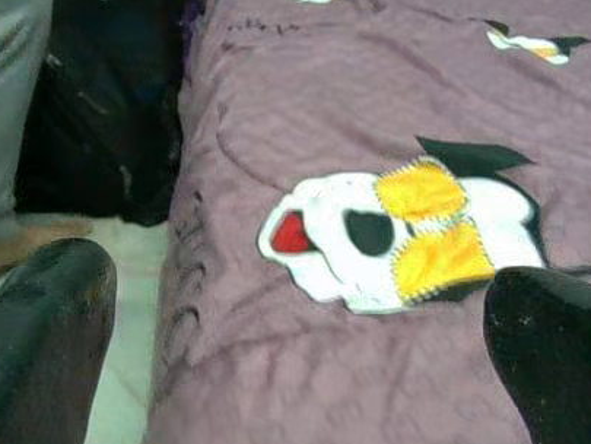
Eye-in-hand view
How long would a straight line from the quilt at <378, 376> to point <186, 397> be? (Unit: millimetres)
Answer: 104 mm
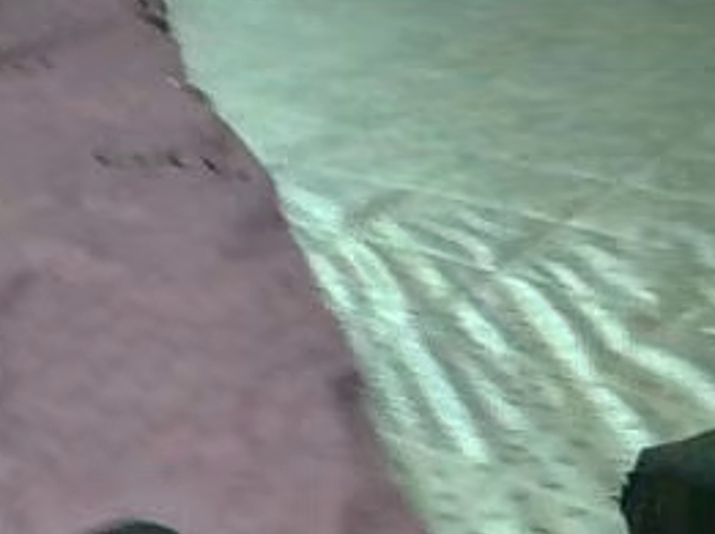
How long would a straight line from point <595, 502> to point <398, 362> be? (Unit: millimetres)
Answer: 131 mm
